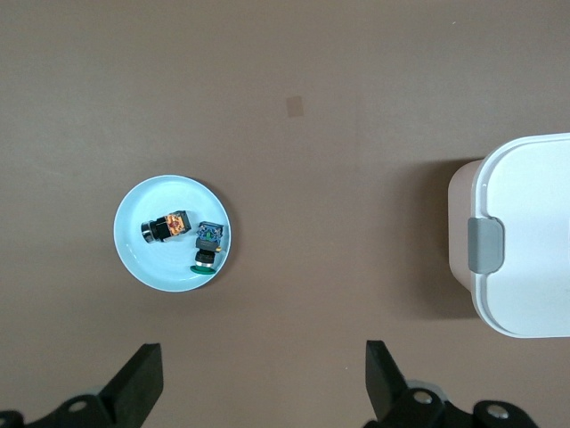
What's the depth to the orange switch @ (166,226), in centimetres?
52.4 cm
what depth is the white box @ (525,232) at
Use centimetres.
38.7 cm
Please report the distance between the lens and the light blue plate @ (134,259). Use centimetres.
55.7 cm
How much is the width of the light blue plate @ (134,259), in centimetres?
18.5 cm
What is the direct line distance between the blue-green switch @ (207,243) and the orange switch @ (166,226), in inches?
2.7 in
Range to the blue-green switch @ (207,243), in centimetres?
52.4 cm
